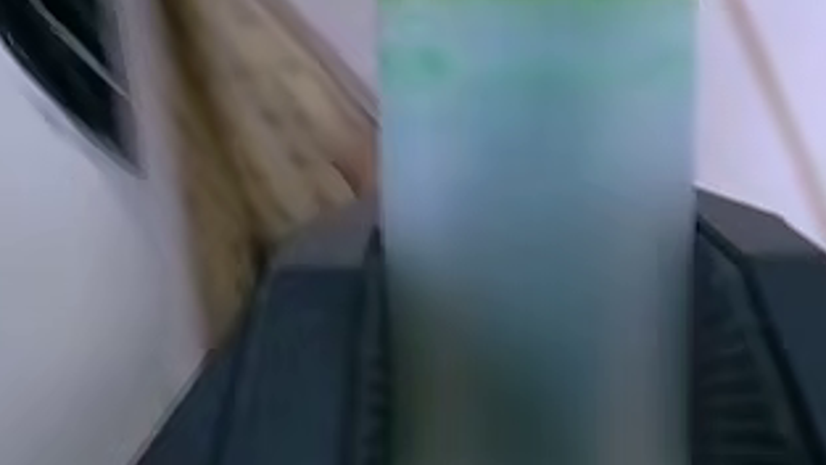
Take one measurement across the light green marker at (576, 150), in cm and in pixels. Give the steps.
Actual size ≈ 2.5 cm
Endpoints: (382, 154), (689, 149)
Size in the image = √((689 − 382)² + (154 − 149)²) = 307 px
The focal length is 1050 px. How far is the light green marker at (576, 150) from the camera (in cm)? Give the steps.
Depth = focal length × actual size ÷ size in the image = 1050 × 2.5 ÷ 307 = 8.6 cm
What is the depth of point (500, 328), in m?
0.08
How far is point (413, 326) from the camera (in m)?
0.08
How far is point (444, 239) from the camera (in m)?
0.08
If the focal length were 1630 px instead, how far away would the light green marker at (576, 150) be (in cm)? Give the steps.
Depth = focal length × actual size ÷ size in the image = 1630 × 2.5 ÷ 307 = 13.3 cm
